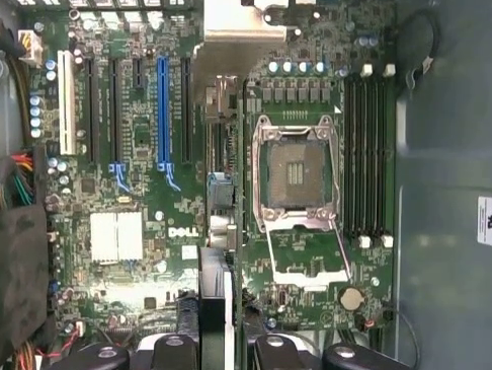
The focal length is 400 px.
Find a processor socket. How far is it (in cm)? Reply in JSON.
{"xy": [296, 189], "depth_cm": 35.2}
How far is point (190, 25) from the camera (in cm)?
34.4
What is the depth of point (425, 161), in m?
0.314
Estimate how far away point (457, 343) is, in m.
0.272
